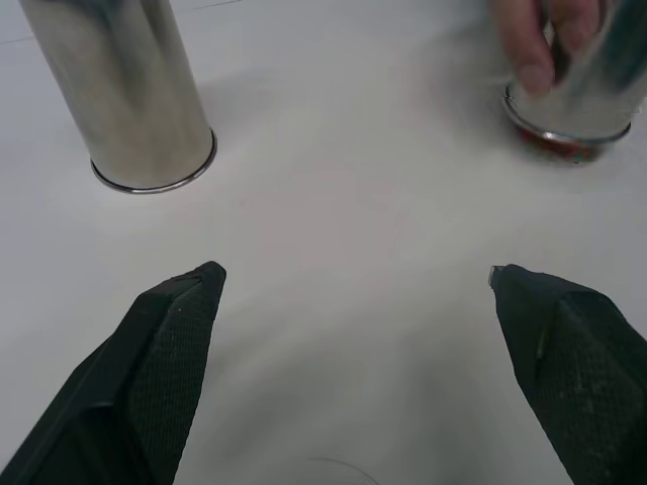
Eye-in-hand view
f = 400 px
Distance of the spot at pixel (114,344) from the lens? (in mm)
approximately 64 mm
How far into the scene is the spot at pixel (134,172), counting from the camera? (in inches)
approximately 7.4 in
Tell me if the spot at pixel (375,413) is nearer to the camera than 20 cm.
yes
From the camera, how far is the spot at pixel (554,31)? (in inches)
approximately 7.1 in
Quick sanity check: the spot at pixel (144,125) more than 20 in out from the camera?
no
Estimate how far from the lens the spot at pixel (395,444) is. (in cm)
approximately 12.3 cm
